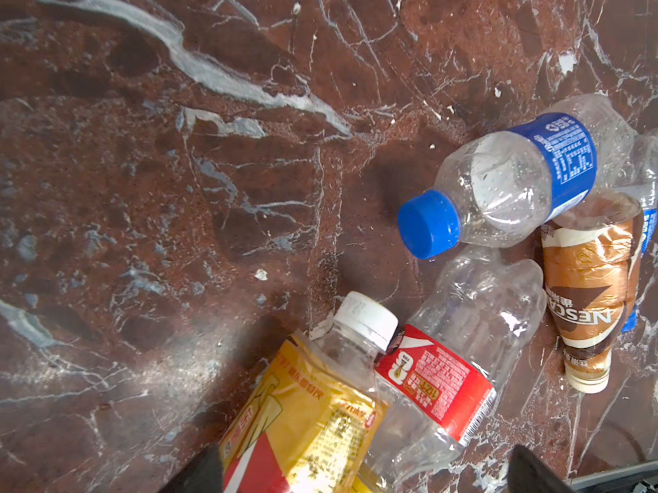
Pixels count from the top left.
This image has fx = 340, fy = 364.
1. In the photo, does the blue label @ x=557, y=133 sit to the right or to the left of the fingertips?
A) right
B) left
A
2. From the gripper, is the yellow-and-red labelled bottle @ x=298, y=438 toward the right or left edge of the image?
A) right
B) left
B
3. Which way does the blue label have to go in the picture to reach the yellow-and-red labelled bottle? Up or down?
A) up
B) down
B
